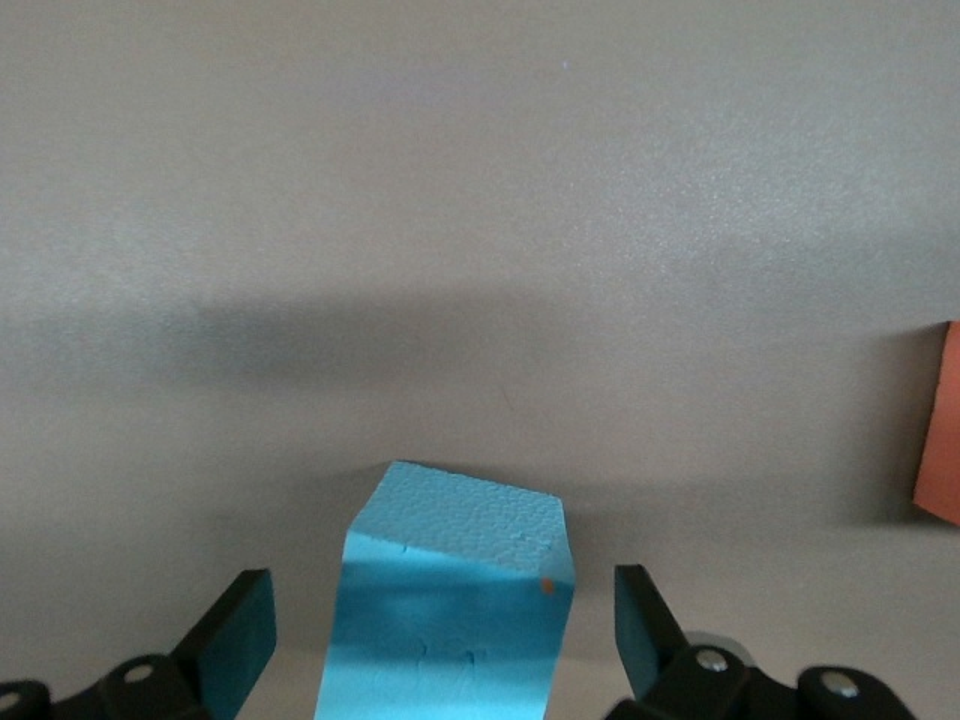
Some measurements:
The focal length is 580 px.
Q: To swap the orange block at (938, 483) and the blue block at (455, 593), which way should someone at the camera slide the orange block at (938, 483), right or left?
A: Left
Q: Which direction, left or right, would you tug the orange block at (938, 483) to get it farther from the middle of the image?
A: Right
